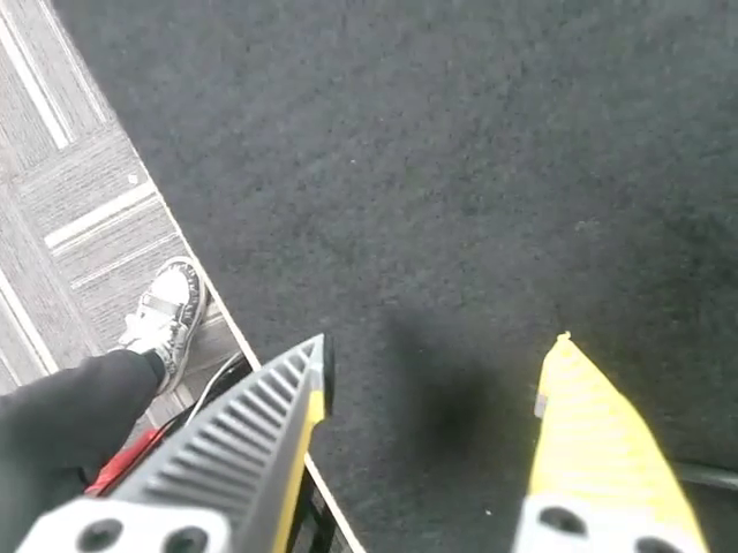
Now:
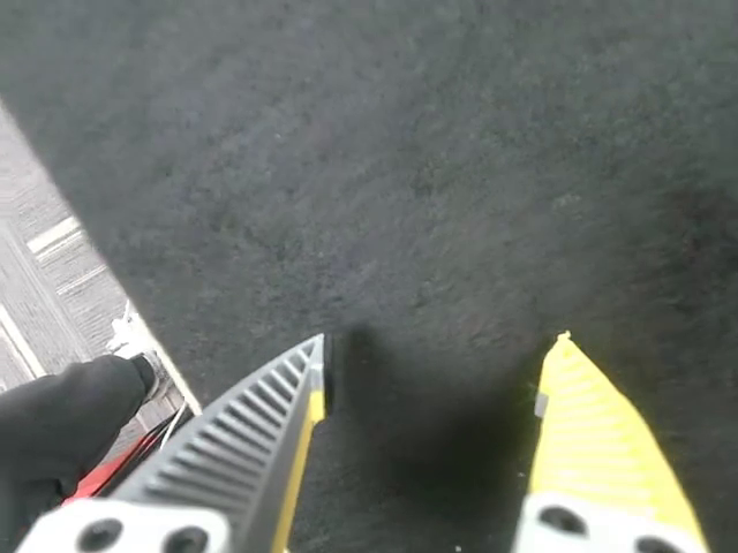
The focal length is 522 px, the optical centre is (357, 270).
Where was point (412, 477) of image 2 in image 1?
[447, 450]
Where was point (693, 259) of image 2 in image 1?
[688, 276]
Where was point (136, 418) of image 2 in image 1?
[147, 413]
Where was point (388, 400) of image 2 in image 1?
[431, 383]
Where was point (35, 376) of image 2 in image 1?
[46, 367]
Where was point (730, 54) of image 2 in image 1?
[723, 115]
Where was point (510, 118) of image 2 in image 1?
[544, 157]
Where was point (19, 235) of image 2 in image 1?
[36, 230]
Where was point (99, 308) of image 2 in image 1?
[112, 302]
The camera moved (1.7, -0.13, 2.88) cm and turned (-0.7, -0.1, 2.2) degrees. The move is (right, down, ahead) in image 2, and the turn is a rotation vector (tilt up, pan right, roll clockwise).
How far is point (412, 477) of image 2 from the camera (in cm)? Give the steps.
In image 1: (447, 450)
Lens distortion: small
Without the rotation = (447, 450) rotated by (0.7, 0.1, -2.2) degrees = (454, 439)
Shift in x = 454 - 412 = 42 px
Pixels from centre = 454 - 357 = 97 px
Depth = (focal length × move right - pixels from centre × move ahead) / shift = (522 × 1.7 - 97 × 2.88) / 42 = (887.4 - 279.36) / 42 = 608.04 / 42 = 14.5 cm
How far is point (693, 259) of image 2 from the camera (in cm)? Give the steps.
In image 1: (688, 276)
Lens distortion: small
Without the rotation = (688, 276) rotated by (0.7, 0.1, -2.2) degrees = (689, 257)
Shift in x = 689 - 693 = -4 px, too small to triangulate
Depth ≈ 12.0 cm
